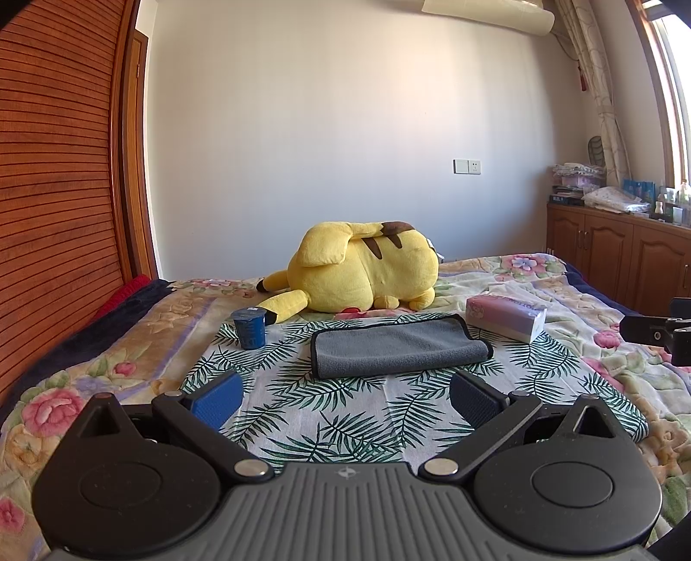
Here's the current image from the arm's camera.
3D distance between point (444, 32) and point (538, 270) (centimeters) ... 153.1
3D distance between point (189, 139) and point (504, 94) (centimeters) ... 187.5
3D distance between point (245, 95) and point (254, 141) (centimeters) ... 29.1
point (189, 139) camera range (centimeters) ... 152.3
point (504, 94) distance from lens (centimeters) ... 147.5
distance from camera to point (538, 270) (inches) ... 38.2
